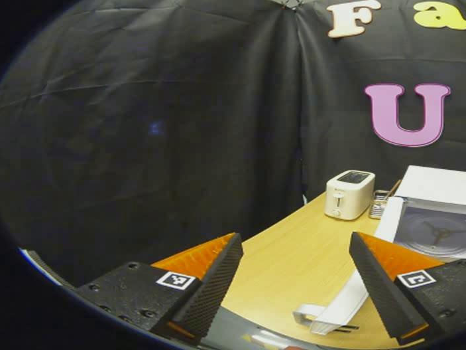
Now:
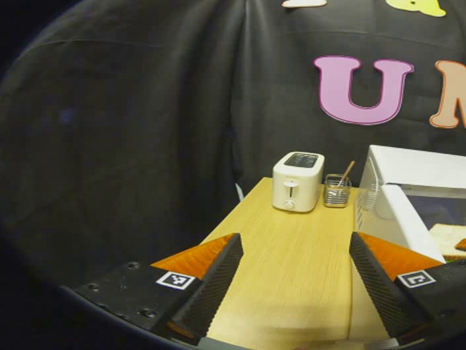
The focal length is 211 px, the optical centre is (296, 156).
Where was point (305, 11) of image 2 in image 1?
[349, 40]
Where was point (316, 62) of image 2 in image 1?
[366, 90]
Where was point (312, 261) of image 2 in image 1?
[339, 257]
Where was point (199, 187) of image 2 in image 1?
[269, 195]
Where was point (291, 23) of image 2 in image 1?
[341, 53]
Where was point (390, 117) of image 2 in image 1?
[434, 139]
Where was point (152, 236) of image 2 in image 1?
[223, 228]
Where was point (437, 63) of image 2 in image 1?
out of view
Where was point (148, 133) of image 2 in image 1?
[230, 151]
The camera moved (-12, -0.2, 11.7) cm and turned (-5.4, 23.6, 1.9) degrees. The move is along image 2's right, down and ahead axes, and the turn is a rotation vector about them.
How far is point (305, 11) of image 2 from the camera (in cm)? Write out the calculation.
Match in image 1: (349, 40)
Lens distortion: too large to triangulate
Estimated depth ≈ 59.2 cm
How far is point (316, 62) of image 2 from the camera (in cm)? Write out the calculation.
Match in image 1: (366, 90)
Lens distortion: too large to triangulate
Estimated depth ≈ 64.8 cm
